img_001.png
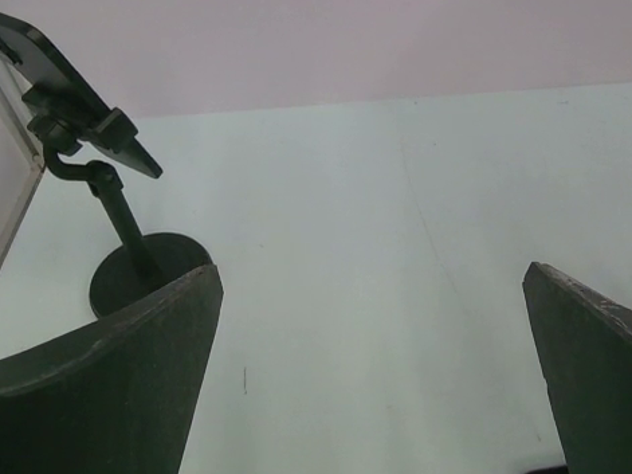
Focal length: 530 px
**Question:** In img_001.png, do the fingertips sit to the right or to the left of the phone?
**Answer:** right

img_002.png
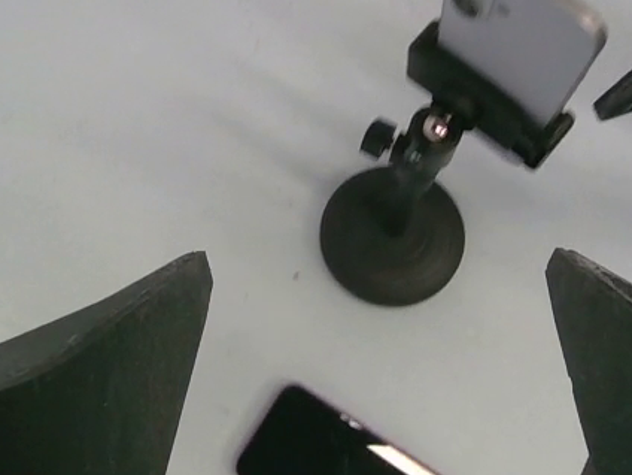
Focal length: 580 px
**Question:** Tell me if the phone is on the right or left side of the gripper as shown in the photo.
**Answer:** right

